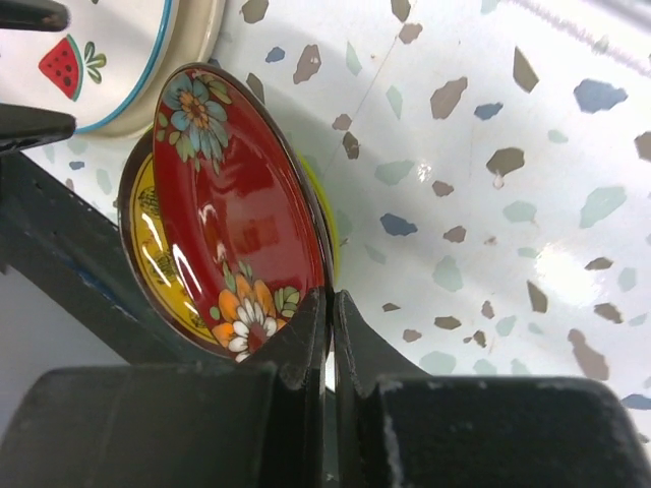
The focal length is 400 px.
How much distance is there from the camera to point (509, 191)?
18.6 centimetres

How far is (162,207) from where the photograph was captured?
23.4cm

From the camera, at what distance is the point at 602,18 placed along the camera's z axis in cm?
15.3

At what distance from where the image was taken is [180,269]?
9.55 inches

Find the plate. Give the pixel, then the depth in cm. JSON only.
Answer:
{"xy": [234, 234], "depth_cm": 20.6}

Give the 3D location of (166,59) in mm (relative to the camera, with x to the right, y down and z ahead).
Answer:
(-87, -100, 207)

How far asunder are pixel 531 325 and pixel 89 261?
316 mm

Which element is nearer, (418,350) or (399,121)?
(399,121)

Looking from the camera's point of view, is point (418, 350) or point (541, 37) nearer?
point (541, 37)

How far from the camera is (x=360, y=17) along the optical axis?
0.185 m

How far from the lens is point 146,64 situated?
0.651ft

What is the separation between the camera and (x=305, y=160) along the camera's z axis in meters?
0.220

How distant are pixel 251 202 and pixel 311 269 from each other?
0.168ft

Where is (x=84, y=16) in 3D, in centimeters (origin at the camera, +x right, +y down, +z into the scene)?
(-13.9, -13.1, 22.1)

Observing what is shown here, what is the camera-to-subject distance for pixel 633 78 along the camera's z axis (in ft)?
0.509

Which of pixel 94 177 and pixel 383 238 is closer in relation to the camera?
pixel 383 238

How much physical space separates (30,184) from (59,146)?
0.052 meters

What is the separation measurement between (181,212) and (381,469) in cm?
21.6
